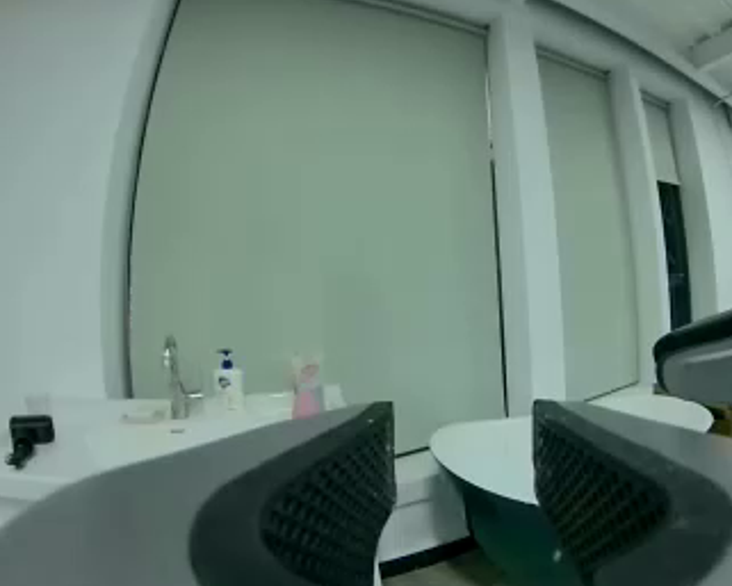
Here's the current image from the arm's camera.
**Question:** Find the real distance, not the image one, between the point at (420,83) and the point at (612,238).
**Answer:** 1.47 meters

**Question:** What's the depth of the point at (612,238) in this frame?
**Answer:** 1.73 meters

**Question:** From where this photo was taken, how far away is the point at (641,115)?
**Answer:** 1.59 meters

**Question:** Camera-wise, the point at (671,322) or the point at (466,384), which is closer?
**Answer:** The point at (466,384)

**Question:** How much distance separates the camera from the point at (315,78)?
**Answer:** 1.37 meters

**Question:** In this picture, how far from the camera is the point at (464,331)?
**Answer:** 1.54 meters

